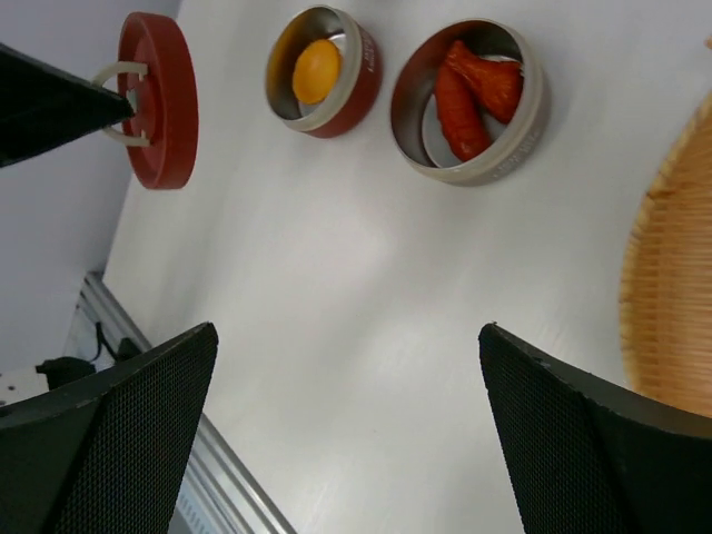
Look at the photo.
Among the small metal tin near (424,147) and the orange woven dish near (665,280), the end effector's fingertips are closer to the orange woven dish.
